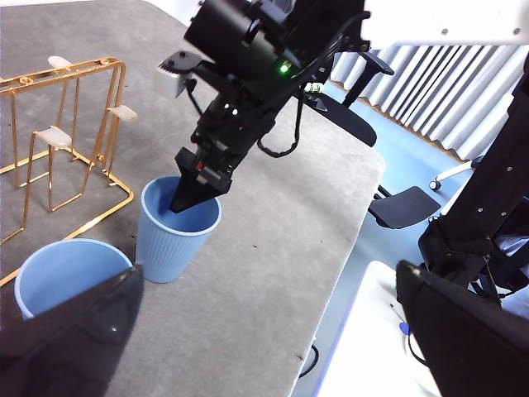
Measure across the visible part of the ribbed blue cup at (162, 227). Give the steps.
Physical span ≈ 7.1 cm
Edge pixels: (140, 214), (198, 248)
Apparent span = √((198 - 140)² + (248 - 214)²) = 67 px
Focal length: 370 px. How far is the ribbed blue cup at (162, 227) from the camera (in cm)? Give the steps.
Distance = focal length × physical span / apparent span = 370 × 7.1 / 67 = 39.2 cm
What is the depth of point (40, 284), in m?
0.31
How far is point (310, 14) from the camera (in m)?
0.30
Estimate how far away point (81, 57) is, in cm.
70.7
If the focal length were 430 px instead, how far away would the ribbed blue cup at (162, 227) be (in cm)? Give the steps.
Distance = focal length × physical span / apparent span = 430 × 7.1 / 67 = 45.6 cm
